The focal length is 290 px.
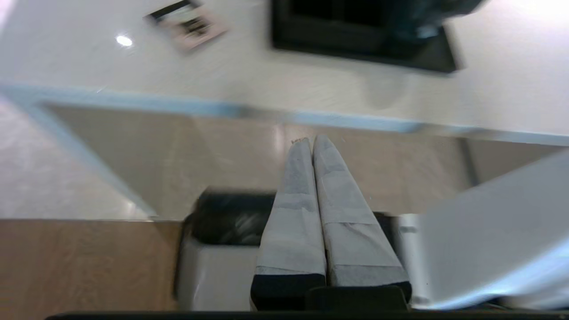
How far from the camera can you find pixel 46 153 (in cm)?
114.9

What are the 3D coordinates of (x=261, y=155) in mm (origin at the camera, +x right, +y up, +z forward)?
(-100, 33, 1339)

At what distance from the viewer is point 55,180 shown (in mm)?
1124

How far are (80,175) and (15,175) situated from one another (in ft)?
0.722

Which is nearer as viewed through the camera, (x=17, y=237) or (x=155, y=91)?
(x=155, y=91)

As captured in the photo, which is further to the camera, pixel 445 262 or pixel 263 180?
pixel 263 180

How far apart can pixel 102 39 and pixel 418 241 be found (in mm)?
521

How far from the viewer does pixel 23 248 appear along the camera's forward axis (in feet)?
3.393

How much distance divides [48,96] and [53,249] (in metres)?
0.933

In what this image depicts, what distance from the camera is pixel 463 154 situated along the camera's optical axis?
156.0cm

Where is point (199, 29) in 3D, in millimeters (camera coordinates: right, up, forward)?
(-129, 205, 445)

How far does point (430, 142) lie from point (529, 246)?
56.07 inches

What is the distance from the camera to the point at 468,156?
1.535m

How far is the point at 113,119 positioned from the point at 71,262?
0.815 m

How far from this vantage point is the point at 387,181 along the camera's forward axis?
141.5 cm

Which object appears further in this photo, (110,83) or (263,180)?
(263,180)

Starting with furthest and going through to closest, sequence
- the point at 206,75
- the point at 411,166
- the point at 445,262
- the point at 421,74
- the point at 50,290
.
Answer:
the point at 411,166 → the point at 50,290 → the point at 421,74 → the point at 206,75 → the point at 445,262

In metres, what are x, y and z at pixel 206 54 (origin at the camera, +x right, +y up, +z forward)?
(-0.117, 0.165, 0.438)

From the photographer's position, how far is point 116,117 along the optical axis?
1.753 ft

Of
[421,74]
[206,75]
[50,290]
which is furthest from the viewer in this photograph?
[50,290]

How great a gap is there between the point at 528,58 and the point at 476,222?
1.652 feet

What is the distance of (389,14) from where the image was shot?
46.7 centimetres

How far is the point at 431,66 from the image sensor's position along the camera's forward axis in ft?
1.688
